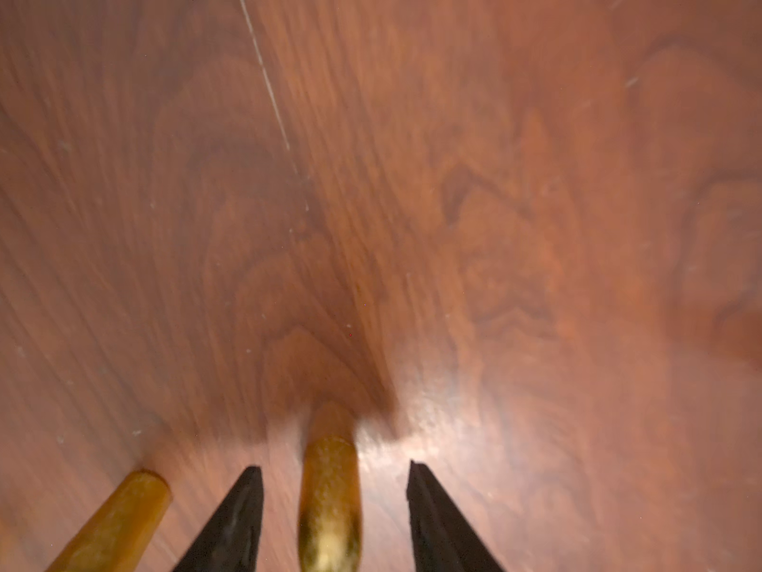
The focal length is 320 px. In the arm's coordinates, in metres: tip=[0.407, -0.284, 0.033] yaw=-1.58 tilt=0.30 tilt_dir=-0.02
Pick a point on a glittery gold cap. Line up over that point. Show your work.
Glittery gold cap: at (329, 500)
Going straight down, the gripper lands at: (339, 476)
Error right in the image ≈ -0.003 m
Error up in the image ≈ -0.001 m
Image right, in the arm's axes = (cos(yaw), sin(yaw)) = (cos(-1.58), sin(-1.58)) = (-0.009, -1.000)
Image up, in the arm's axes = (-sin(yaw), cos(yaw)) = (1.000, -0.009)
Move = error right · image right + error up · image up = -0.003 · (-0.009, -1.000) + (-0.001) · (1.000, -0.009) = (-0.001, 0.003) m
Goal = tip + move = (0.407, -0.284) + (-0.001, 0.003) = (0.406, -0.281) m
Distance to move = √((-0.001)² + 0.003²) = 0.003 m
Lined up to begin with (within 0.02 m)? 0.003 < 0.02, so yes
